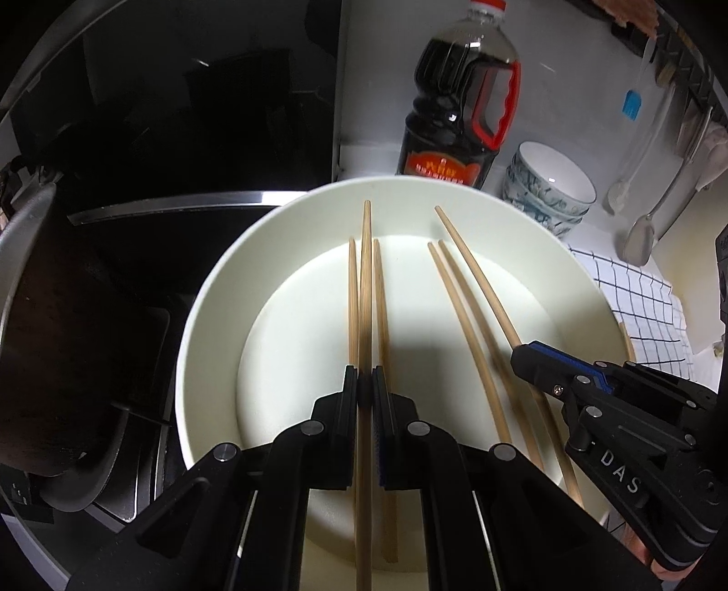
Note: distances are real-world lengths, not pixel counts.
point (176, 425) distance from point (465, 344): 22.3 centimetres
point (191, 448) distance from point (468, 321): 19.2 centimetres
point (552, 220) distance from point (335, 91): 26.4 centimetres
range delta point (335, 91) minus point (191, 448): 10.4 centimetres
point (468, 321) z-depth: 19.8 centimetres
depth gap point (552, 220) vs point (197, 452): 16.2 centimetres
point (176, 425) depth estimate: 15.8 centimetres
